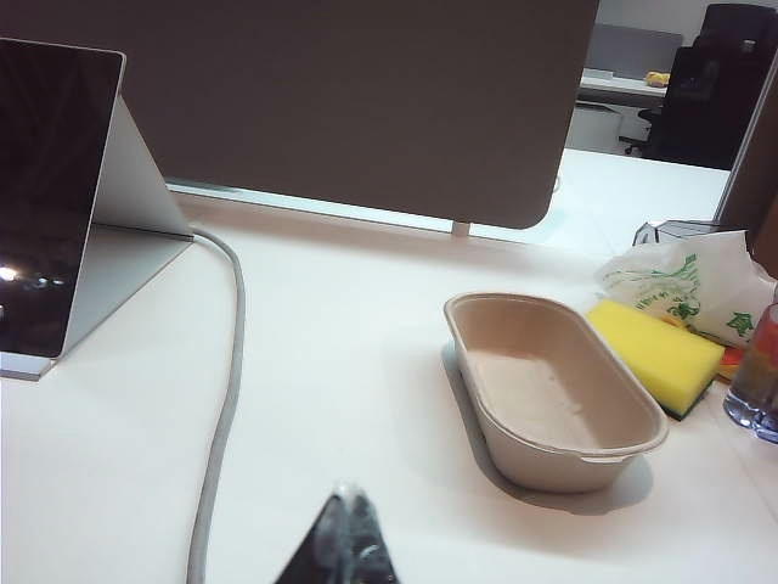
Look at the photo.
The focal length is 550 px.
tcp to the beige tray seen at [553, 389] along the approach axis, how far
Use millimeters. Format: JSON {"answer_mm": 258}
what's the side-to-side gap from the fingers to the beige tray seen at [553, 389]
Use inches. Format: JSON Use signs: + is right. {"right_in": 4.8}
